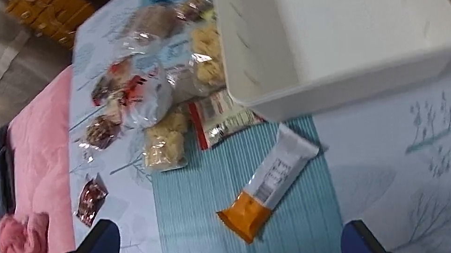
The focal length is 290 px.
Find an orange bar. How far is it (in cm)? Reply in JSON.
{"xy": [267, 189], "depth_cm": 29.6}
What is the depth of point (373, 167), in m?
0.274
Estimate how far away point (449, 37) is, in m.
0.214
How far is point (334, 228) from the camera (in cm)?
27.6
